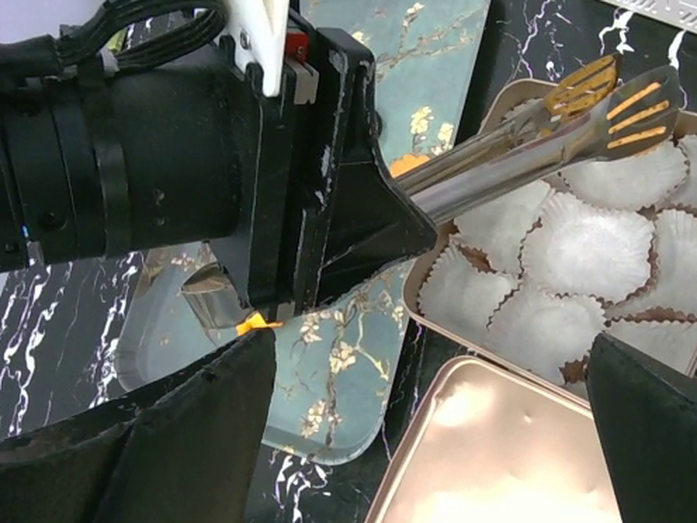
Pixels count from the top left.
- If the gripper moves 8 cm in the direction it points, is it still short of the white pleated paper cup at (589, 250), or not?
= yes
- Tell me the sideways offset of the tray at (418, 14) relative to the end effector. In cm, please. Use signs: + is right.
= -0.9
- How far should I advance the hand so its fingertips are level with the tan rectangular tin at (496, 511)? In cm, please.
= 3.2
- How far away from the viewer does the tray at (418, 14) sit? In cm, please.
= 50.7
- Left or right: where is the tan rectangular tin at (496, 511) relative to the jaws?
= right
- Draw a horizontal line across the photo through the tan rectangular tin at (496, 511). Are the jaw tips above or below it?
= above
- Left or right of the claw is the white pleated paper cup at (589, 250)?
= right
